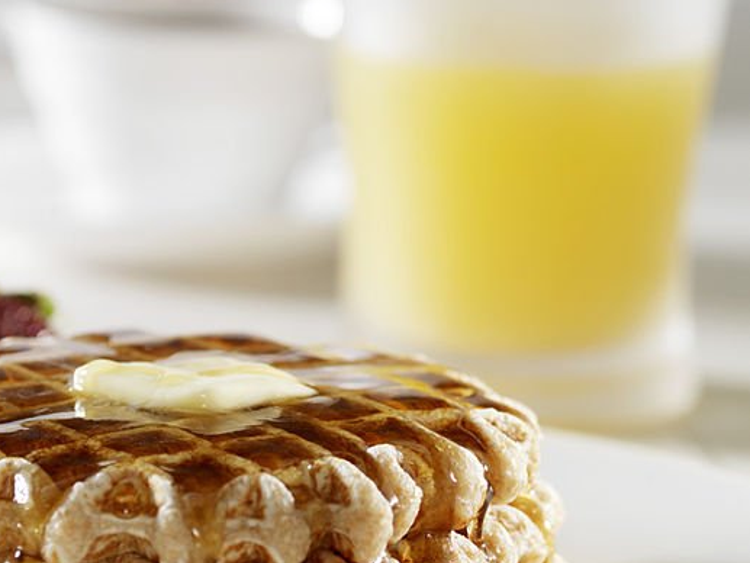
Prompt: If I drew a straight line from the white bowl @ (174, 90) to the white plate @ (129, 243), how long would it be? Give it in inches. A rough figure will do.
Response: 2 in

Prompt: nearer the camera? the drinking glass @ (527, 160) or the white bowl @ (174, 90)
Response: the drinking glass

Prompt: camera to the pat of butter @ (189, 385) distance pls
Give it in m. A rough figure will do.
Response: 0.48 m

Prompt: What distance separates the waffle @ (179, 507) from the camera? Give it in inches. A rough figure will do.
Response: 18 in

